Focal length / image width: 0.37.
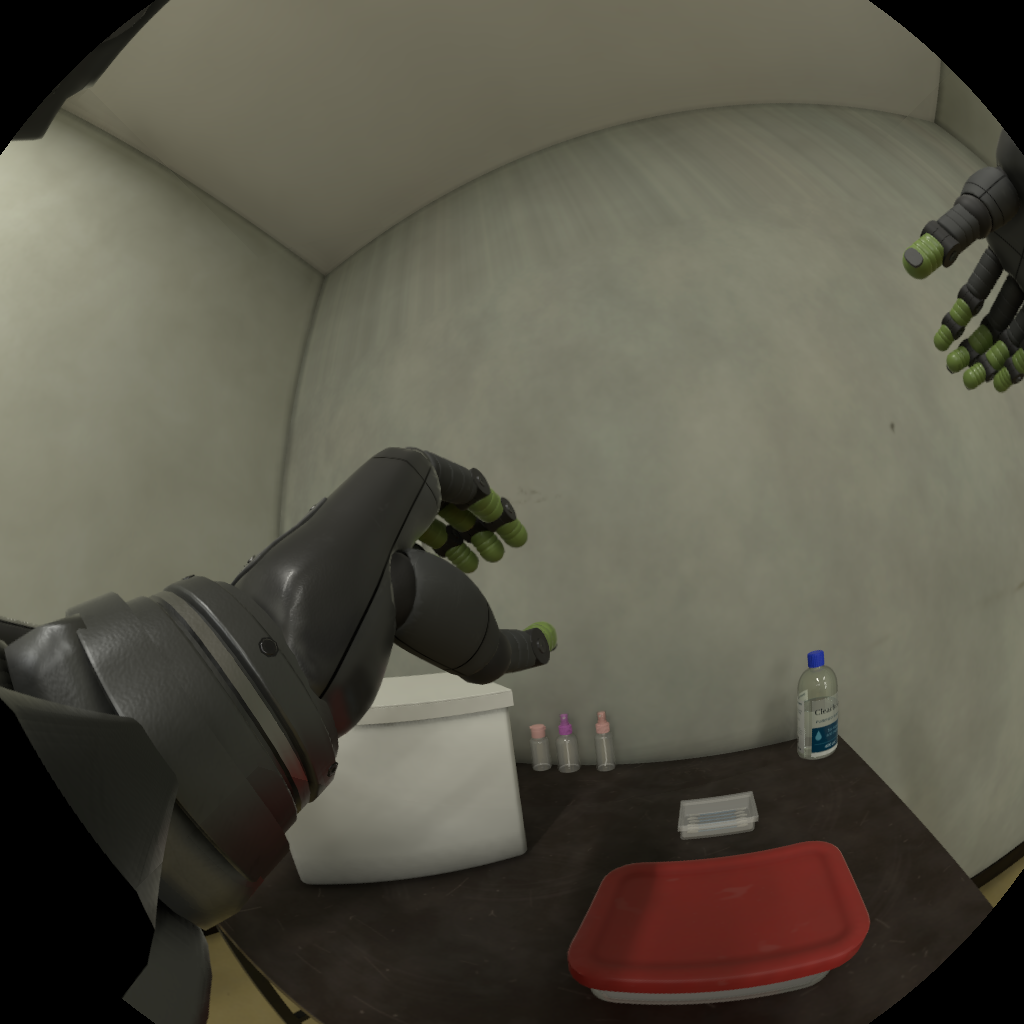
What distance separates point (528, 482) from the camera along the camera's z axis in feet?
2.46

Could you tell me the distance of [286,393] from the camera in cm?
125.6

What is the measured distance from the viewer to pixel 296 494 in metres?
1.13

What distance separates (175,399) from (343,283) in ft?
3.05

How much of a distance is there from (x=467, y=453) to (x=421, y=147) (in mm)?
1349

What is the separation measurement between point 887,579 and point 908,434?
0.923 feet

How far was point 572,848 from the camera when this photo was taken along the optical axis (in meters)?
0.32

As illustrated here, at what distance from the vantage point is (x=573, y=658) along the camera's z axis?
0.64m

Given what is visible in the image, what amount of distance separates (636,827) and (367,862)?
1.052 ft

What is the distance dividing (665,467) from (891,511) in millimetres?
452

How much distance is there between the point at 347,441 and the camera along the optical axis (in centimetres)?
104.8

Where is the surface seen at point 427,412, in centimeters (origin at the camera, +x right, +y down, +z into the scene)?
(-21.5, -25.3, 91.6)

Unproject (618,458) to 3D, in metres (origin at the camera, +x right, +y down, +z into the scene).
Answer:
(0.198, -0.099, 0.675)

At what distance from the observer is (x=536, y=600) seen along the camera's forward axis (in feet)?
2.27

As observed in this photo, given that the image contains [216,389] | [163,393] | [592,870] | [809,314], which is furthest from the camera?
[216,389]

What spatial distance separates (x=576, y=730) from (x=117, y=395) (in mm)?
1463

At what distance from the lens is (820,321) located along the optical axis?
0.52 meters

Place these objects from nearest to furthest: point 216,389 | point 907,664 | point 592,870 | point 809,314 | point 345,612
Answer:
point 345,612, point 592,870, point 907,664, point 809,314, point 216,389

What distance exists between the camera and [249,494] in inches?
41.44

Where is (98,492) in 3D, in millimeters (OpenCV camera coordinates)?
(-1101, -52, 560)

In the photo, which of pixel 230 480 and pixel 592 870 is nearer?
pixel 592 870

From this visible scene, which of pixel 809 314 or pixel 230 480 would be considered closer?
pixel 809 314
